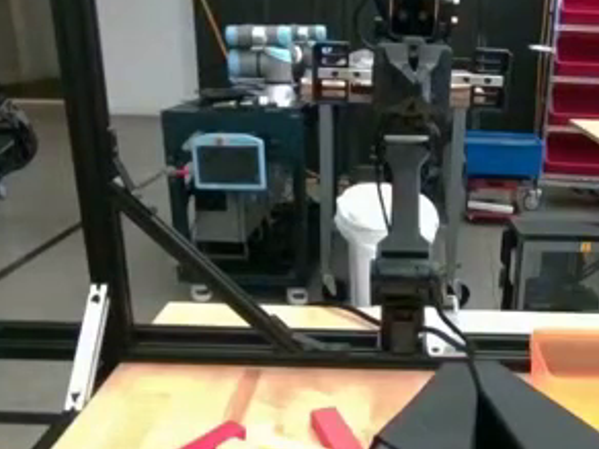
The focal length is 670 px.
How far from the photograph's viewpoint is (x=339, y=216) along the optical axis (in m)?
2.315

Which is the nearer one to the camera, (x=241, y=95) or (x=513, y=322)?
(x=513, y=322)

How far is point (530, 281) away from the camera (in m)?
2.418

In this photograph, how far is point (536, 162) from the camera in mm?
3618

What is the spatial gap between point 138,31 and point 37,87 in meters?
0.813

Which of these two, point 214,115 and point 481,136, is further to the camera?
point 481,136

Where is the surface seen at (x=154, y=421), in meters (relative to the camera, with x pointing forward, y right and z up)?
(0.752, -0.157, -0.219)

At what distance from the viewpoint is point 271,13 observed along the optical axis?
4.819m

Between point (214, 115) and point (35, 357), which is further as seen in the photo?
point (214, 115)

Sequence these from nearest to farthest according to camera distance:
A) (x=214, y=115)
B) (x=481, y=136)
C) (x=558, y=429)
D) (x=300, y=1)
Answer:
(x=558, y=429) → (x=214, y=115) → (x=481, y=136) → (x=300, y=1)

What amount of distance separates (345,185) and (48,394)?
4.842 feet

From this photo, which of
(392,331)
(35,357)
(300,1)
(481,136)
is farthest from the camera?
(300,1)

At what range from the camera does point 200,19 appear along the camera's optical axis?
16.477 ft

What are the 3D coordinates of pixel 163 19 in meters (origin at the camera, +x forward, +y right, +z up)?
(5.173, -0.967, 1.492)

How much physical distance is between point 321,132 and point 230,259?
2.347 ft

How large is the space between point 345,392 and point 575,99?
3789 millimetres

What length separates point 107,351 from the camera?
87.3 centimetres

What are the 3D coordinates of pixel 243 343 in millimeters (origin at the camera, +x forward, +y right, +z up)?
(883, -71, -157)

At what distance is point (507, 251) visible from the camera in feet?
8.415

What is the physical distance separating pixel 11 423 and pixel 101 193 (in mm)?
1742

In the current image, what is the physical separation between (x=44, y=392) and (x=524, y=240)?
1.803 metres

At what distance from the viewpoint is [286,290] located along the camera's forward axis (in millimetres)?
3146

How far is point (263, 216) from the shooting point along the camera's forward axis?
3.160 metres
